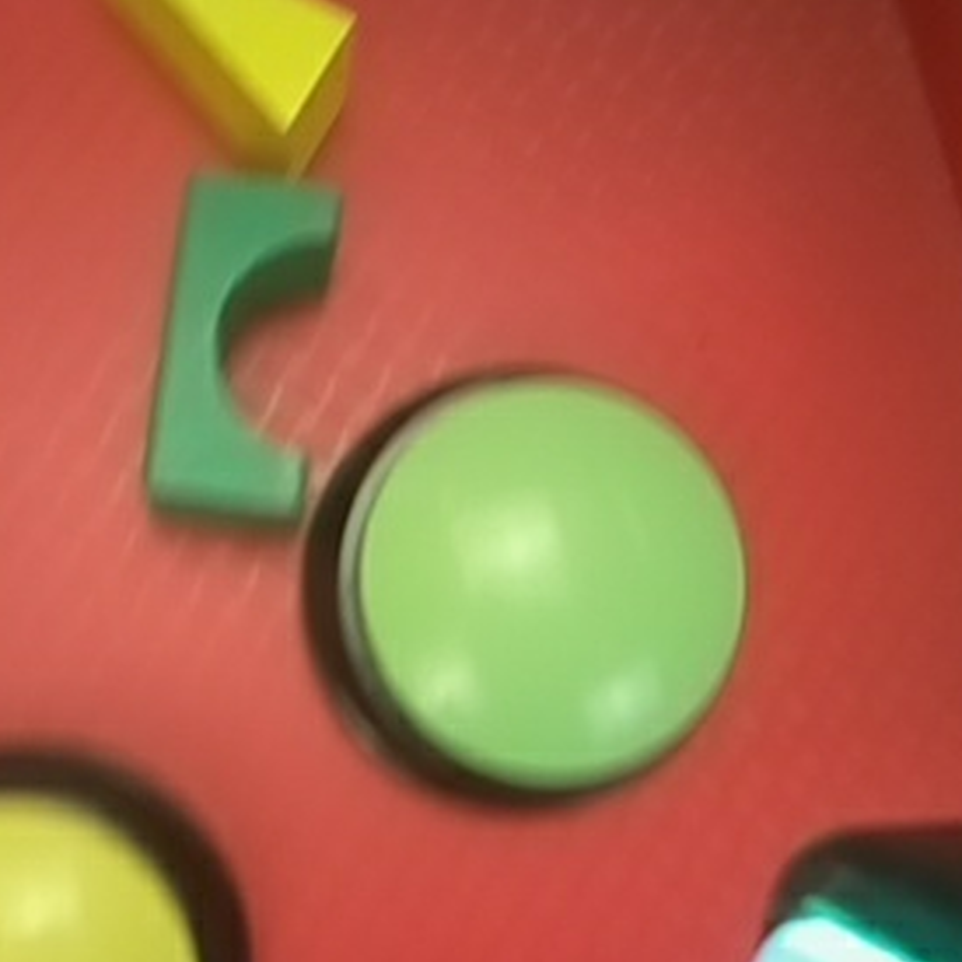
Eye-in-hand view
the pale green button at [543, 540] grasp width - 3 inches
